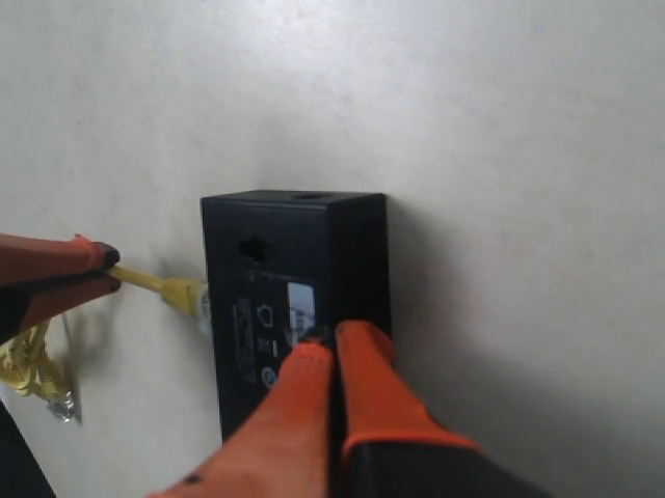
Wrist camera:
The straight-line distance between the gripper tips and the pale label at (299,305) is 1.9 cm.
